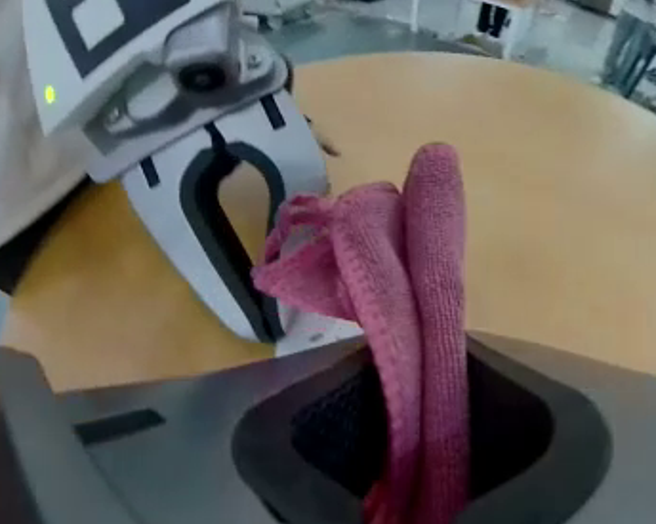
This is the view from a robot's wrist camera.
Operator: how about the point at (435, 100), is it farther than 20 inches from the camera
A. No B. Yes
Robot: A. No
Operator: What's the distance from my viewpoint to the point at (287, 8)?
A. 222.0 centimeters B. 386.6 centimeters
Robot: A. 222.0 centimeters
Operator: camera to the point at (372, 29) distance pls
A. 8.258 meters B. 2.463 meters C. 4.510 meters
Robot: B. 2.463 meters
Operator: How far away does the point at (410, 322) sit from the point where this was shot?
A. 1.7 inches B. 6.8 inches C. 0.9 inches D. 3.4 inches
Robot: D. 3.4 inches
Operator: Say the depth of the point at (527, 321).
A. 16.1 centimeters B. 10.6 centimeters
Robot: A. 16.1 centimeters
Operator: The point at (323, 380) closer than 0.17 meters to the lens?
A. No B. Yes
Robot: B. Yes
